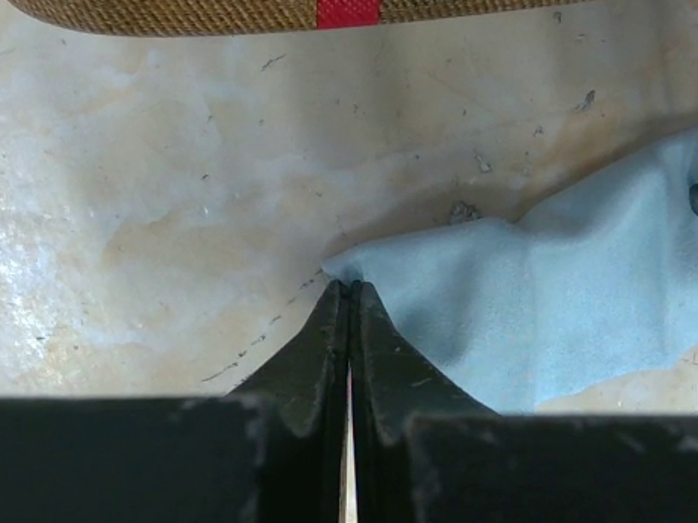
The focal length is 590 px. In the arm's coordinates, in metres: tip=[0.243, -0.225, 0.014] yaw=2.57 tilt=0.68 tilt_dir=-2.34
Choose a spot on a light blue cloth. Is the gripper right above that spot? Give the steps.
Light blue cloth: pixel (563, 300)
Where the gripper would land: (349, 293)
Offset right in the picture ≈ 0.058 m
Offset up in the picture ≈ -0.005 m
Picture right, in the arm's axes = (cos(yaw), sin(yaw)) = (cos(2.57), sin(2.57)) = (-0.841, 0.541)
Picture up, in the arm's axes = (-sin(yaw), cos(yaw)) = (-0.541, -0.841)
Move = offset right · picture right + offset up · picture up = 0.058 · (-0.841, 0.541) + (-0.005) · (-0.541, -0.841) = (-0.046, 0.036) m
Goal = tip + move = (0.243, -0.225) + (-0.046, 0.036) = (0.197, -0.189) m
Distance to move = √((-0.046)² + 0.036²) = 0.058 m
Lined up (within 0.02 m)? 0.058 ≥ 0.02, so no
